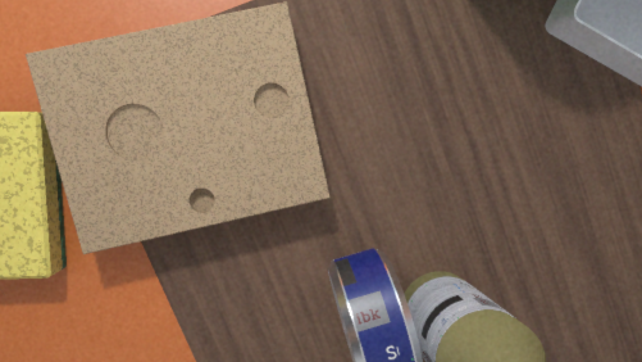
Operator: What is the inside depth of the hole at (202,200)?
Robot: about 7 mm
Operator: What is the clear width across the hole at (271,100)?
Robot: about 21 mm
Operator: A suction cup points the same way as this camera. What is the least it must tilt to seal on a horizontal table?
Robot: about 6 degrees
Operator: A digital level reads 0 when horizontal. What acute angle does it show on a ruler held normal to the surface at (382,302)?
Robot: about 57 degrees
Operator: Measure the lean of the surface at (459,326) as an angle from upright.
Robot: about 1 degree
